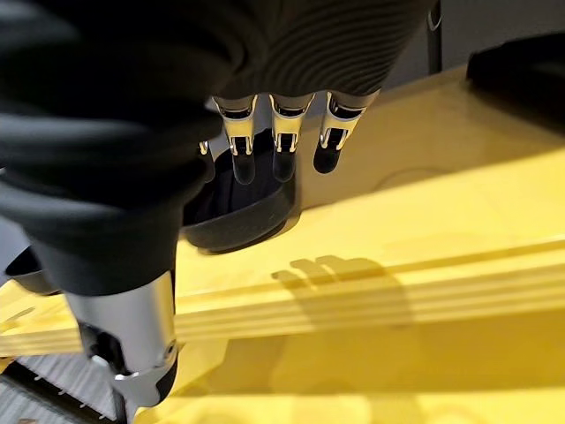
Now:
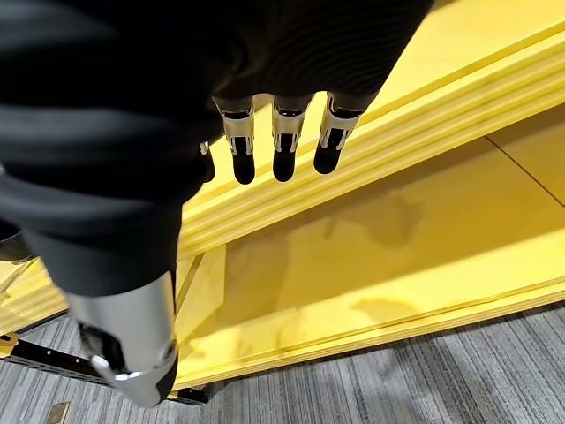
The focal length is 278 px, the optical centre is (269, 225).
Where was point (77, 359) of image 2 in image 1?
[60, 392]
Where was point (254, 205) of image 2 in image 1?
[294, 311]
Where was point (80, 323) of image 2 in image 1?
on the gripper
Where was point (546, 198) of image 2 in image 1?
out of view
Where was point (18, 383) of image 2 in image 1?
out of view
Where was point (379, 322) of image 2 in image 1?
out of view
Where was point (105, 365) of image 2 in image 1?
on the gripper
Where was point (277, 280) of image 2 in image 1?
[284, 355]
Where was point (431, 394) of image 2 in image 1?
out of view
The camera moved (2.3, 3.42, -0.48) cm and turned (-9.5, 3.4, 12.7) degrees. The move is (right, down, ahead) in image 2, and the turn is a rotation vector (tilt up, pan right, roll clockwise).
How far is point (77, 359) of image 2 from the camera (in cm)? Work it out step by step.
Match in image 1: (60, 392)
Lens distortion: small
Corrected for the turn = (60, 392) rotated by (9.5, -3.4, -12.7) degrees = (90, 380)
Shift in y = 380 - 359 = 21 px
Pixels from centre = 380 - 225 = 155 px
Depth = (focal length × move down - pixels from centre × move ahead) / shift = (278 × 3.42 - 155 × (-0.48)) / 21 = (950.76 - (-74.4)) / 21 = 1025.16 / 21 = 48.8 cm
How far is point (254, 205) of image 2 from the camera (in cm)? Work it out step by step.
Match in image 1: (294, 311)
Lens distortion: small
Corrected for the turn = (294, 311) rotated by (9.5, -3.4, -12.7) degrees = (290, 257)
Shift in y = 257 - 205 = 52 px
Pixels from centre = 257 - 225 = 32 px
Depth = (focal length × move down - pixels from centre × move ahead) / shift = (278 × 3.42 - 32 × (-0.48)) / 52 = (950.76 - (-15.36)) / 52 = 966.12 / 52 = 18.6 cm
